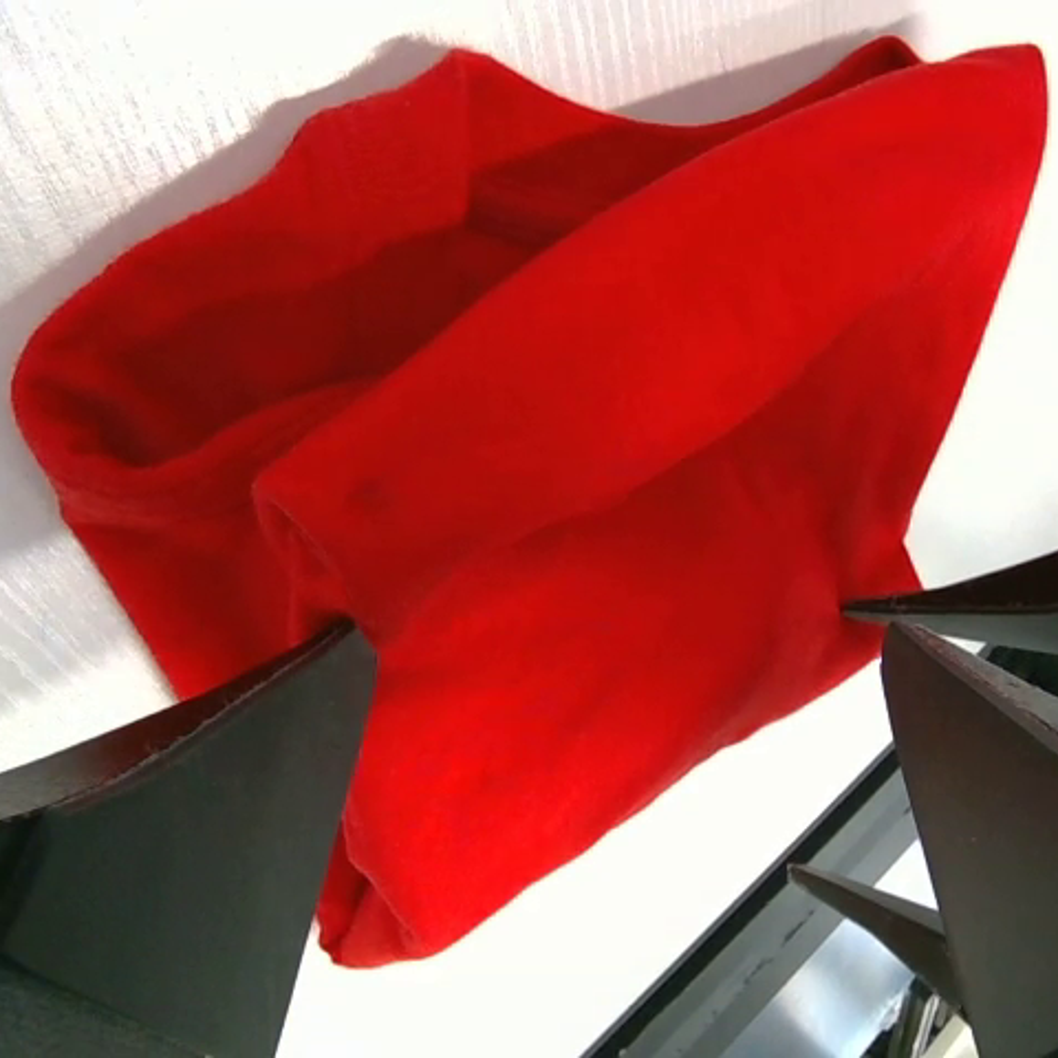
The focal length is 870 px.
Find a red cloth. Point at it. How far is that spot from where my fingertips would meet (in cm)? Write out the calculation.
Where the fingertips would meet: at (625, 642), depth: about 14.9 cm
Red cloth: at (556, 391), depth: about 14.0 cm
Ahead = object depth - fingertip depth = 14.0 - 14.9 = -0.9 cm
Right of the fingertips: about -1.1 cm
Down from the fingertips: about -4.2 cm
Distance = sqrt(ahead^2 + right^2 + down^2) = sqrt((-0.9)^2 + (-1.1)^2 + (-4.2)^2) = 4.4 cm
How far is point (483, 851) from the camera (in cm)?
19.4
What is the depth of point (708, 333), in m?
0.157
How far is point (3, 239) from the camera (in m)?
0.124
